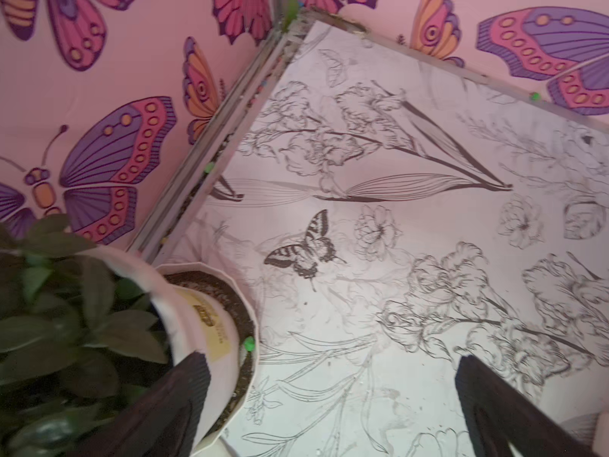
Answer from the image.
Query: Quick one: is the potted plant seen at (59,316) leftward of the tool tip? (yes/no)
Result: yes
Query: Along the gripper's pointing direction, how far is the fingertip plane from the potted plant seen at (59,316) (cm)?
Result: 2.1 centimetres
